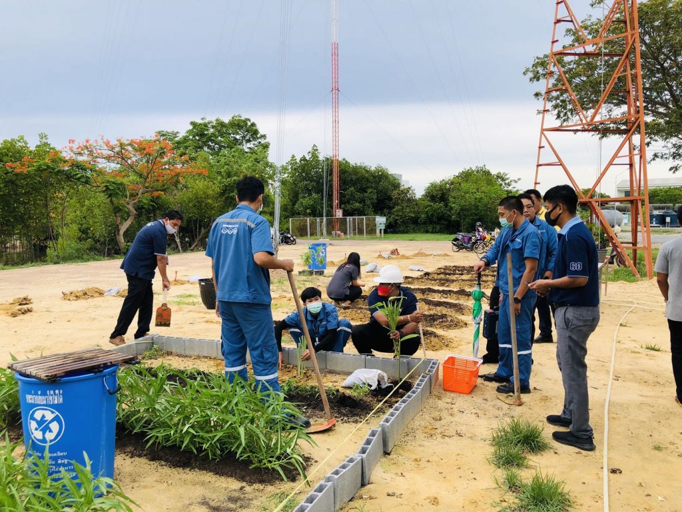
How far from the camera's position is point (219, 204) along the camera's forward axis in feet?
86.0

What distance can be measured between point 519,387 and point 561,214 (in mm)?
1700

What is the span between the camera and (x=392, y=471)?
3207mm

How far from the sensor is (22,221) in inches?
734

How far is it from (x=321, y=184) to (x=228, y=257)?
37.2 metres

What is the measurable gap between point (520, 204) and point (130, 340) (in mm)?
4927

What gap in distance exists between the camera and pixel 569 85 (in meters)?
14.7

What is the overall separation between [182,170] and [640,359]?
808 inches

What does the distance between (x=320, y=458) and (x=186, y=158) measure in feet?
76.1

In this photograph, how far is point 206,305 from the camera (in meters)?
8.92

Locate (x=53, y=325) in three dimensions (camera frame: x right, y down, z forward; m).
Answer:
(-4.39, 1.06, 7.77)

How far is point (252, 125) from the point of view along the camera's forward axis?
40.1 meters

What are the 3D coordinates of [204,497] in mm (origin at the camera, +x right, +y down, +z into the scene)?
(-761, 1347, 2842)

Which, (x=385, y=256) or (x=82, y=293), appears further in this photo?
(x=385, y=256)

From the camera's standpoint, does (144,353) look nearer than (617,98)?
Yes

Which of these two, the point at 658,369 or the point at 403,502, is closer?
the point at 403,502

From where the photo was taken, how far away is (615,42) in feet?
48.8

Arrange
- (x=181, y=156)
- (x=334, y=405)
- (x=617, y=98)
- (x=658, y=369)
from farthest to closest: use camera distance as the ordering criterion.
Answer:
(x=181, y=156) > (x=617, y=98) > (x=658, y=369) > (x=334, y=405)

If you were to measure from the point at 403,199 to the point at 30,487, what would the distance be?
126 ft

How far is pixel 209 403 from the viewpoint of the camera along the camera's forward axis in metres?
3.32

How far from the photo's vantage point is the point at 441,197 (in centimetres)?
3878

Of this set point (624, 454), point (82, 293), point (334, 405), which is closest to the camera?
point (624, 454)

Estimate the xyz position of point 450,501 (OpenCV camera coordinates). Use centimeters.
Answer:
(61, 138, 286)
